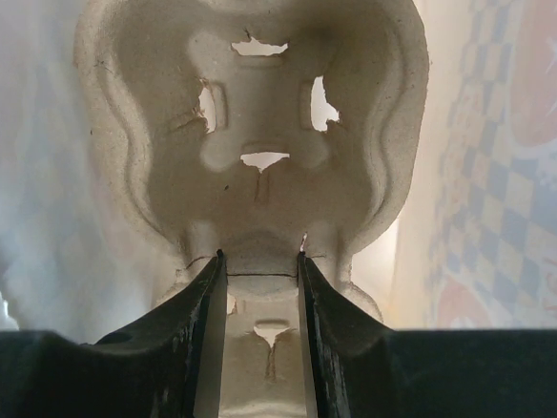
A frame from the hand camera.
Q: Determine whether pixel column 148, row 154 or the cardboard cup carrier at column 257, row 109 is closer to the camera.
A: Pixel column 148, row 154
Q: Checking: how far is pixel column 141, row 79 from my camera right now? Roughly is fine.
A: 12 cm
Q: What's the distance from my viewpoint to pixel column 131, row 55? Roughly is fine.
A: 12 cm
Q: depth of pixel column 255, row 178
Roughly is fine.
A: 16 cm
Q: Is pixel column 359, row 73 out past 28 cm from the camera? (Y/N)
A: N
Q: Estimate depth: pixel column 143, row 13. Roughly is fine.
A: 11 cm
